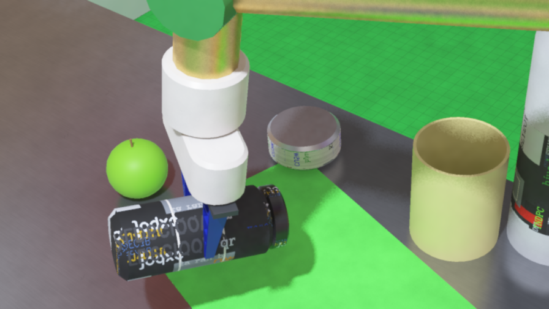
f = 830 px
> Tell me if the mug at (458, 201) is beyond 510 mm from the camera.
yes
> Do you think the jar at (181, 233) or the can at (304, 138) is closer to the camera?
The jar is closer to the camera.
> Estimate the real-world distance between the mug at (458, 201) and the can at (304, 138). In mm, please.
It comes to 223 mm.
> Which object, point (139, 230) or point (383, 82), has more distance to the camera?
Looks like point (383, 82).
